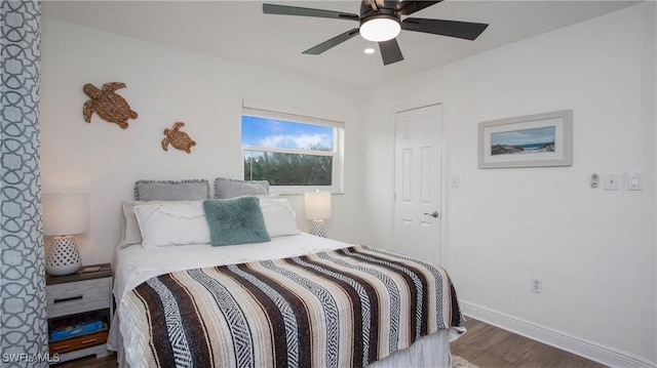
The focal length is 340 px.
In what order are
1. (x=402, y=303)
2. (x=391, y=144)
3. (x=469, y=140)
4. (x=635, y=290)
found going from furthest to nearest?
(x=391, y=144), (x=469, y=140), (x=635, y=290), (x=402, y=303)

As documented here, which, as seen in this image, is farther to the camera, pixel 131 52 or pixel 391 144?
pixel 391 144

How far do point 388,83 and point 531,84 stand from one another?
5.17 feet

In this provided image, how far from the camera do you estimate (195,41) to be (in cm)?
287

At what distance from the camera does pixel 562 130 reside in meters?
2.58

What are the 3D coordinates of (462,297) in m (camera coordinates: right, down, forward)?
(1.27, 1.08, 3.23)

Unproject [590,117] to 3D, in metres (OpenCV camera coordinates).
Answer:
(1.88, -0.48, 2.45)

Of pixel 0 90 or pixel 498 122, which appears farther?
pixel 498 122

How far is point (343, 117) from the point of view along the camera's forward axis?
4.15 m

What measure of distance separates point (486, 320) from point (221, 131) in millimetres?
2968

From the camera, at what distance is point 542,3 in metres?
2.24

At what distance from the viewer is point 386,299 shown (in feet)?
5.39

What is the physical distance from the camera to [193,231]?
7.98 feet

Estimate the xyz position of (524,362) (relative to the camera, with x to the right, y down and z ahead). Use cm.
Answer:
(132, 121, 231)

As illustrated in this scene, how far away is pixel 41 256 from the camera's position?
5.86ft

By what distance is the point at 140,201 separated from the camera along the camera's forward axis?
8.77 feet

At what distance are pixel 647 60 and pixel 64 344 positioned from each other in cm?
418

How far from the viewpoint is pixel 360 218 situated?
171 inches

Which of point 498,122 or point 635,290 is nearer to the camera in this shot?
point 635,290

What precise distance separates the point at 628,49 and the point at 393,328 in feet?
7.91

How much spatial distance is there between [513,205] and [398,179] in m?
1.27

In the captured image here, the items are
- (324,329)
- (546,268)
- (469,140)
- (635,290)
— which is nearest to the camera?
(324,329)

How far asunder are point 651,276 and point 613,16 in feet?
5.74
